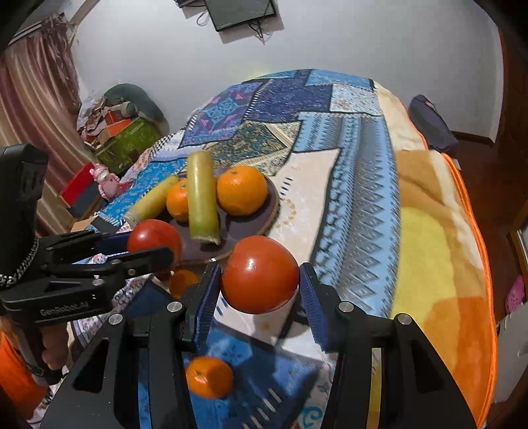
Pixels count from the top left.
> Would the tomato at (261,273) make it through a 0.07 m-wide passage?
Yes
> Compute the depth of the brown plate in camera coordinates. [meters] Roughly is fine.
~0.25 m
